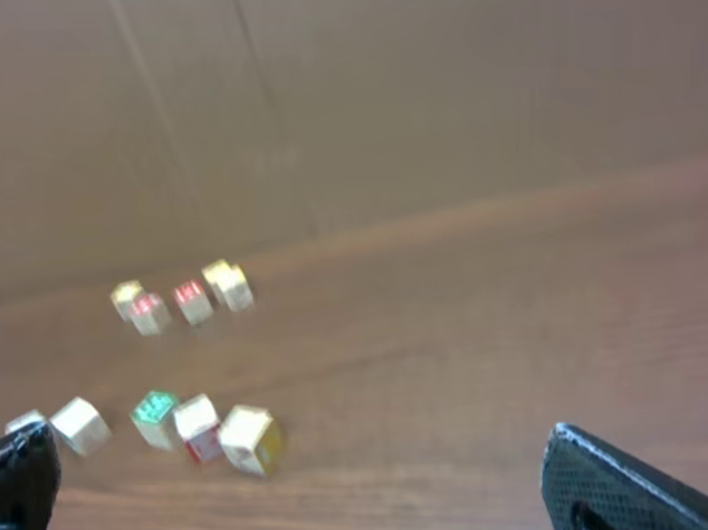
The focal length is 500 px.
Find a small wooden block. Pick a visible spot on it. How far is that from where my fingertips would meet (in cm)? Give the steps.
Where the fingertips would meet: at (296, 450), depth ~ 9.5 cm
Small wooden block: at (197, 420), depth ~ 37.7 cm
Forward = object depth - fingertip depth = 37.7 - 9.5 = 28.2 cm
Right of the fingertips ~ -7.5 cm
Down from the fingertips ~ 8.1 cm
Straight-line distance = sqrt(forward**2 + right**2 + down**2) = sqrt(28.2**2 + (-7.5)**2 + 8.1**2) = 30.3 cm
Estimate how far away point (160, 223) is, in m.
0.71
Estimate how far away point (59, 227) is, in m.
0.76
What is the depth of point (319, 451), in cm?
35.3
